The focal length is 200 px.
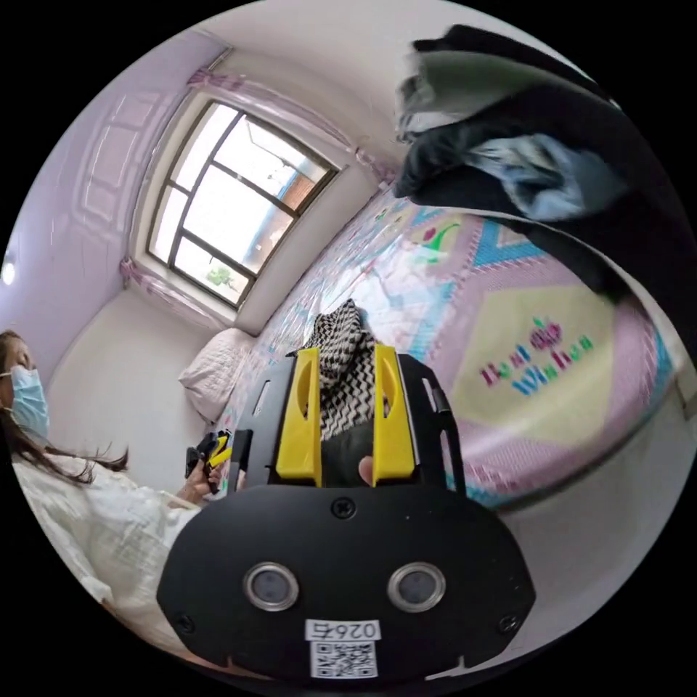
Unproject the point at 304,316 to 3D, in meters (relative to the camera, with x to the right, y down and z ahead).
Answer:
(-0.206, -0.172, 0.911)

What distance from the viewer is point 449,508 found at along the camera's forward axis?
43mm

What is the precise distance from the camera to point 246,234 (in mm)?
1669

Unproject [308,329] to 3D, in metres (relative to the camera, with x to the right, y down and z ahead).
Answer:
(-0.150, -0.091, 0.740)

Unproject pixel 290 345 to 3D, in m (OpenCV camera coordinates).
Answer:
(-0.255, -0.041, 0.854)

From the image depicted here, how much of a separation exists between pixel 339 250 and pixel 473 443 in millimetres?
1158

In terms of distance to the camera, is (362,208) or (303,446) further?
(362,208)

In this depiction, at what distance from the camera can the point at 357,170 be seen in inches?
48.11

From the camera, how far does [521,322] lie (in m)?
0.170

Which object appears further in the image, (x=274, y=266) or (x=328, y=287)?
(x=274, y=266)

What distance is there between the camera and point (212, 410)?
168.2 cm

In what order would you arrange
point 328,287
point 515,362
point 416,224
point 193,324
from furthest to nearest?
point 193,324 → point 328,287 → point 416,224 → point 515,362

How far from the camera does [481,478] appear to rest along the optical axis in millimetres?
141

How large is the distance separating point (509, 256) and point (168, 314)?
2.980m

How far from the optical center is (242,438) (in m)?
0.070

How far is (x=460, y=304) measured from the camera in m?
0.250

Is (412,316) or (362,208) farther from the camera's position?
(362,208)

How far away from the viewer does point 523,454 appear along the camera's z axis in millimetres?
123

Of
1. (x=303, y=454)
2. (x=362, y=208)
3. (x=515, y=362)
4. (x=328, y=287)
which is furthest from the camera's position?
(x=362, y=208)

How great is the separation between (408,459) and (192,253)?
263.2 centimetres

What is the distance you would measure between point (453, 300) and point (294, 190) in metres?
1.944

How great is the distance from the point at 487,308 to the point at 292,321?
97.4cm

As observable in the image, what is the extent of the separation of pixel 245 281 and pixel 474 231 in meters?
2.268
